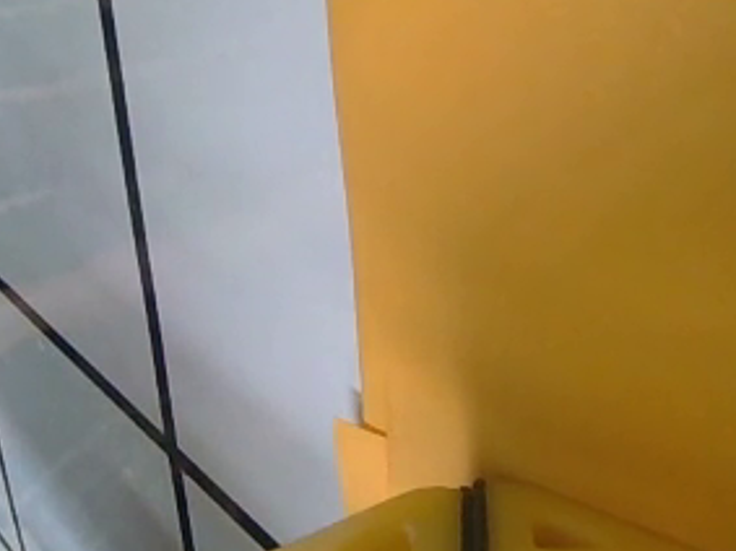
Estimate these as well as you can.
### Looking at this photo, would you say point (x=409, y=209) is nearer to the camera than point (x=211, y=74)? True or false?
true

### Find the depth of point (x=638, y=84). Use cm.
6.6cm

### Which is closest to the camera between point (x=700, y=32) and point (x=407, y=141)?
point (x=700, y=32)

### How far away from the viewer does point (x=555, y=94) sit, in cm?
7.2cm

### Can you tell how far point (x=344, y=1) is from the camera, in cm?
8.7cm

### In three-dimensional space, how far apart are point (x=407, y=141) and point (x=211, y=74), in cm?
3.4cm

